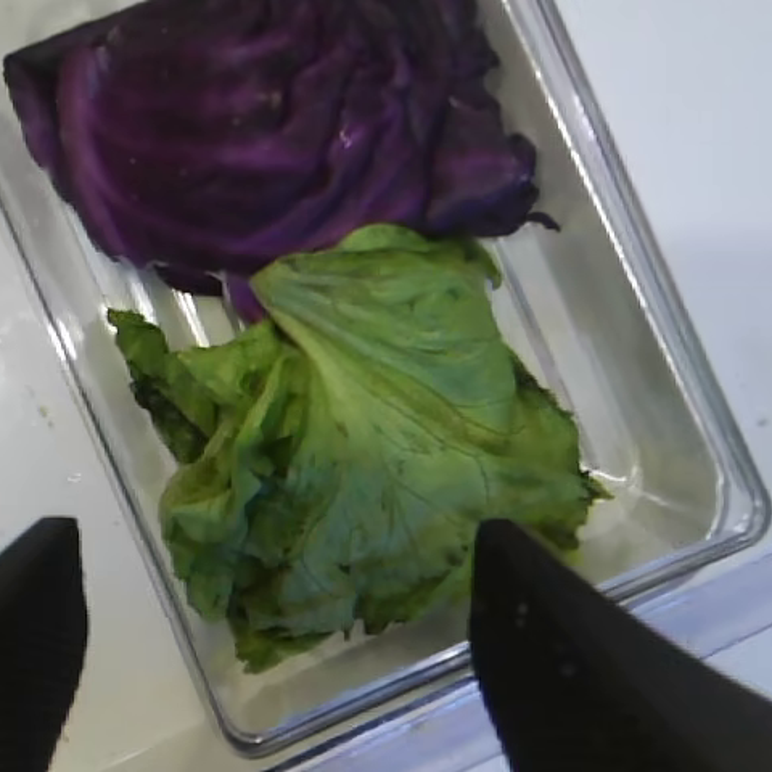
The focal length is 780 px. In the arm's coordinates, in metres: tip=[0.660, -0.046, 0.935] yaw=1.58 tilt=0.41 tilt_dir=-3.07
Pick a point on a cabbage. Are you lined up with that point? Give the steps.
Cabbage: pixel (275, 135)
Spot straight below the gripper: (284, 506)
Gap right in the image: about -0.002 m
Gap up in the image: about 0.087 m
Image right, in the arm's axes = (cos(yaw), sin(yaw)) = (cos(1.58), sin(1.58)) = (-0.009, 1.000)
Image up, in the arm's axes = (-sin(yaw), cos(yaw)) = (-1.000, -0.009)
Move = gap right * image right + gap up * image up = -0.002 * (-0.009, 1.000) + 0.087 * (-1.000, -0.009) = (-0.087, -0.003) m
New position = tip + move = (0.660, -0.046) + (-0.087, -0.003) = (0.573, -0.049) m
Length of the move = sqrt((-0.087)^2 + (-0.003)^2) = 0.087 m
Lined up (within 0.02 m)? 0.087 >= 0.02, so no
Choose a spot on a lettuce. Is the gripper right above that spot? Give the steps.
Lettuce: pixel (364, 452)
Spot straight below the gripper: (284, 506)
Gap right in the image: about 0.019 m
Gap up in the image: about 0.013 m
Image right, in the arm's axes = (cos(yaw), sin(yaw)) = (cos(1.58), sin(1.58)) = (-0.009, 1.000)
Image up, in the arm's axes = (-sin(yaw), cos(yaw)) = (-1.000, -0.009)
Move = gap right * image right + gap up * image up = 0.019 * (-0.009, 1.000) + 0.013 * (-1.000, -0.009) = (-0.013, 0.019) m
New position = tip + move = (0.660, -0.046) + (-0.013, 0.019) = (0.647, -0.027) m
Length of the move = sqrt((-0.013)^2 + 0.019^2) = 0.023 m
Lined up (within 0.02 m)? 0.023 >= 0.02, so no
